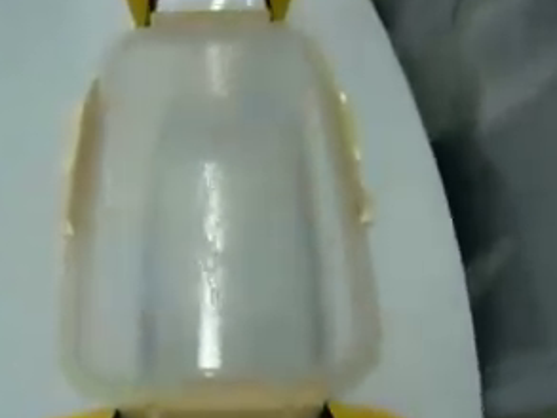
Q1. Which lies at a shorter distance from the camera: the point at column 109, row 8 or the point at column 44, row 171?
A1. the point at column 44, row 171

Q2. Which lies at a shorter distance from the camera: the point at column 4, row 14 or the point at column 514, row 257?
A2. the point at column 514, row 257

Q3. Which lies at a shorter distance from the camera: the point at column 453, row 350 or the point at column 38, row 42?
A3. the point at column 453, row 350

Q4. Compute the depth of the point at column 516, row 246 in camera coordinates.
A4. 25.3 centimeters

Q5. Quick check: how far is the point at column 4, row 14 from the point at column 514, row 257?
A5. 57.0 centimeters

